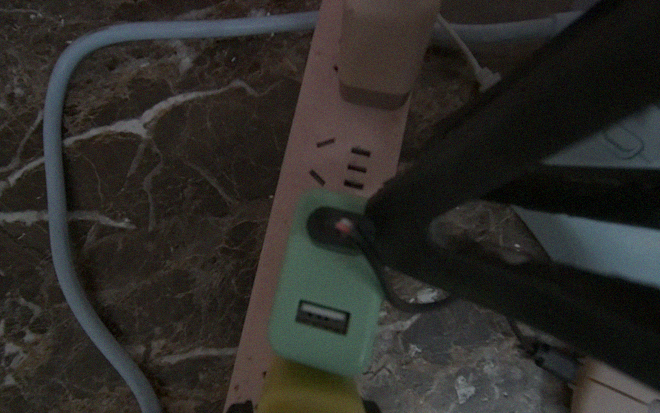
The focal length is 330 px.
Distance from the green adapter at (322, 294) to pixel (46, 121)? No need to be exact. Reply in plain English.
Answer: Around 16 centimeters.
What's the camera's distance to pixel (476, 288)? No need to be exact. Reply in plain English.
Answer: About 6 centimeters.
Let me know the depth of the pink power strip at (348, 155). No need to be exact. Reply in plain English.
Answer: Around 13 centimeters.
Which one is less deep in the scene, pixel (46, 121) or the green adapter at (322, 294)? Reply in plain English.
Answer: The green adapter at (322, 294) is in front.
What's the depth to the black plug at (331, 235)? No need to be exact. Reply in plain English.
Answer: The depth is 8 centimeters.
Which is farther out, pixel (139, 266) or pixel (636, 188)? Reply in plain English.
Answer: Pixel (139, 266) is the more distant one.
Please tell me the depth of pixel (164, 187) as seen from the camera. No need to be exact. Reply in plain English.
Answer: That's 16 centimeters.
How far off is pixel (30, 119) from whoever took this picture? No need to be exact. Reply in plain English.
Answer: Somewhere near 16 centimeters.
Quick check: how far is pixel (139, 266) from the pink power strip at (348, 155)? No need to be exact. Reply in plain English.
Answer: About 11 centimeters.
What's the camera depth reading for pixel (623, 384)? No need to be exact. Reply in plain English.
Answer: I'd estimate 13 centimeters.
